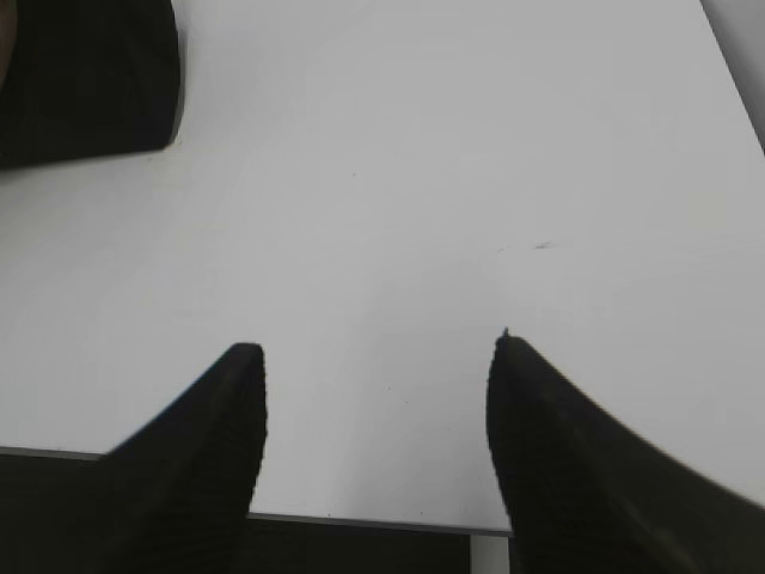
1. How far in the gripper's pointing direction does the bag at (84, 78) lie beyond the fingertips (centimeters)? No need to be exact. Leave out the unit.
30
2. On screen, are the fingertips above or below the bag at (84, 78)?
below
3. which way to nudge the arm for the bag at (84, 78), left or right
left
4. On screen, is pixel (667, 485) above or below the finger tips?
below
